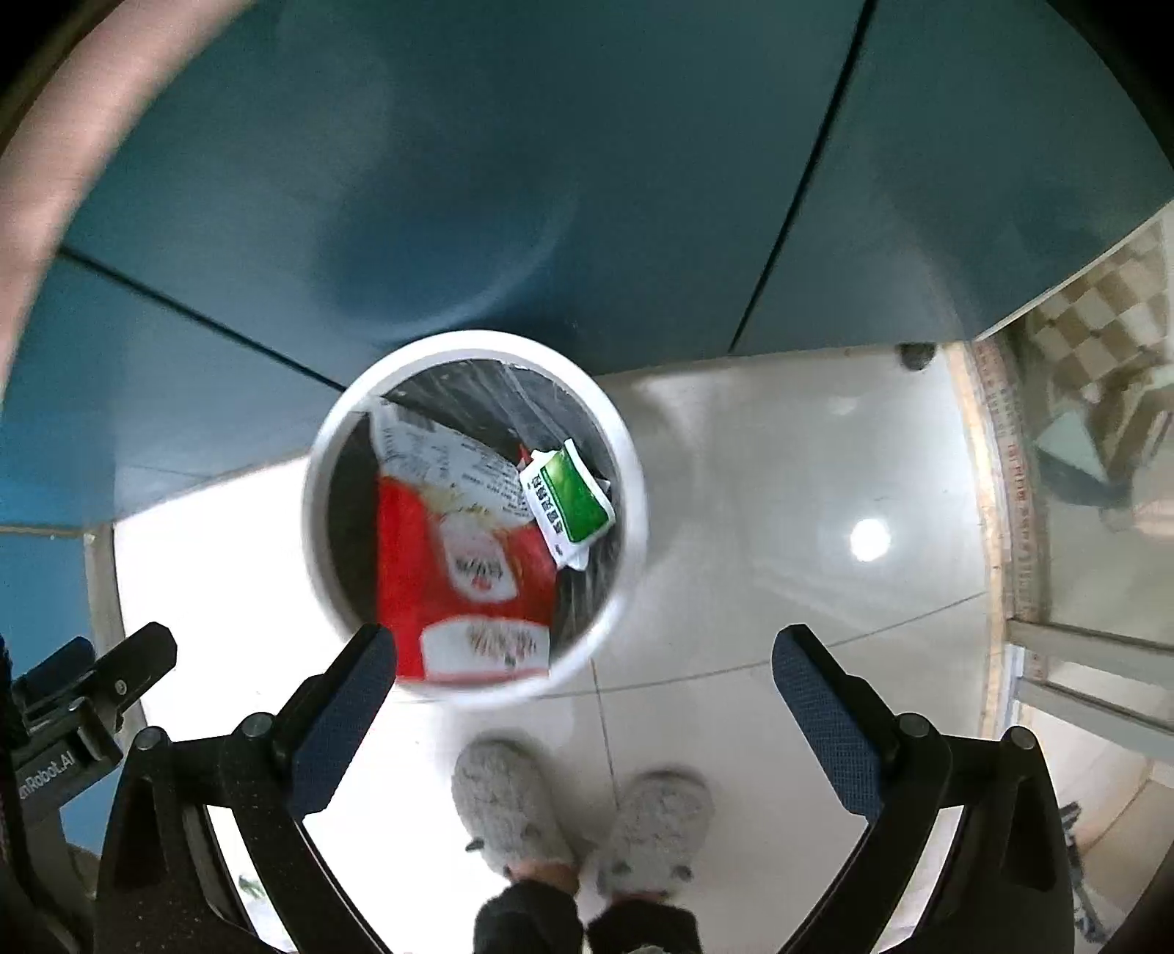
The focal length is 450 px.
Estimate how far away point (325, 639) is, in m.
0.56
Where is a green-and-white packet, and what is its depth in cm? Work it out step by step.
Pixel: (572, 511)
Opposite edges: (545, 451), (589, 547)
Span in pixels = sqrt((589 - 545)^2 + (547 - 451)^2) = 106 px
Actual span ≈ 8.2 cm
Depth = focal length * actual span / span in pixels = 450 * 8.2 / 106 = 34.8 cm
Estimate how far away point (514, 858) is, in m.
0.44
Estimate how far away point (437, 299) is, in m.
0.25
